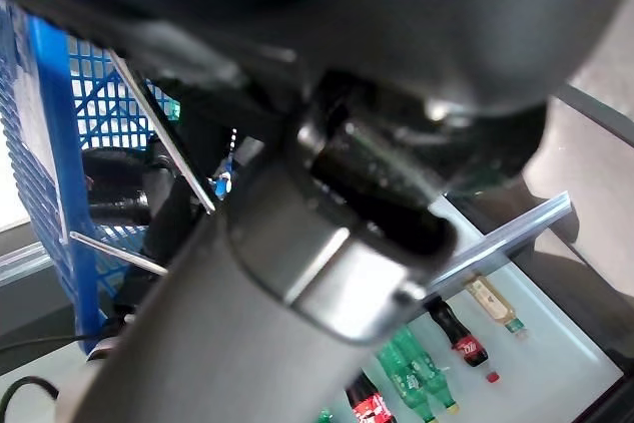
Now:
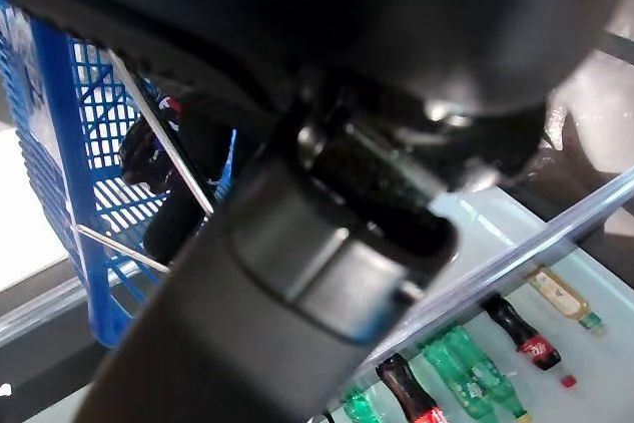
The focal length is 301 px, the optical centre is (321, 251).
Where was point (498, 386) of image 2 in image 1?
[432, 379]
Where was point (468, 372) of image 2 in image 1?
[408, 365]
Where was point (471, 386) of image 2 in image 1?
[409, 378]
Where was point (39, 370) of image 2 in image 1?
out of view
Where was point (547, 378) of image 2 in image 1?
[475, 373]
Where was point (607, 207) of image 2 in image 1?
[536, 227]
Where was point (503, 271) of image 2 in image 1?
[444, 275]
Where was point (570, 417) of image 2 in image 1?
[491, 409]
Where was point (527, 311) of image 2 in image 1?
[463, 313]
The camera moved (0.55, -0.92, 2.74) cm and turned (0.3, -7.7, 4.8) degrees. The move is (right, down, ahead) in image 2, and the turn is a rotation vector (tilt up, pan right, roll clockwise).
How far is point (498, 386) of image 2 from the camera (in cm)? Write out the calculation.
Match in image 1: (432, 379)
Lens distortion: small
Without the rotation = (432, 379) rotated by (-0.3, 7.7, -4.8) degrees = (492, 377)
Parallax in y = 377 - 386 = -9 px, too small to triangulate
Estimated depth ≈ 62.3 cm
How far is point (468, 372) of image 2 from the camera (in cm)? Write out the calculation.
Match in image 1: (408, 365)
Lens distortion: small
Without the rotation = (408, 365) rotated by (-0.3, 7.7, -4.8) degrees = (464, 363)
Parallax in y = 363 - 372 = -9 px, too small to triangulate
Estimated depth ≈ 64.8 cm
